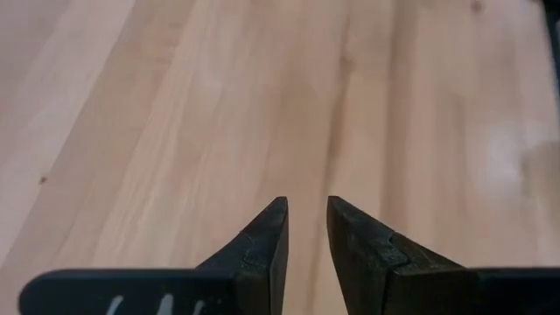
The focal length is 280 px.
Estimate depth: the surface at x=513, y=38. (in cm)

Roughly 30.0 centimeters.

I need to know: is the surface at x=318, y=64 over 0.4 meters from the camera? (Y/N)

N.

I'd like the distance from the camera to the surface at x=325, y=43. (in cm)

Roughly 25.5 centimeters.

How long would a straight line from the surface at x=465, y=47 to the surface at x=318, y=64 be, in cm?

Roughly 16.0 centimeters.

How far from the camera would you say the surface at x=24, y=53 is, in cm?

Roughly 20.6 centimeters.

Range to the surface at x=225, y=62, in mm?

Roughly 232 millimeters.

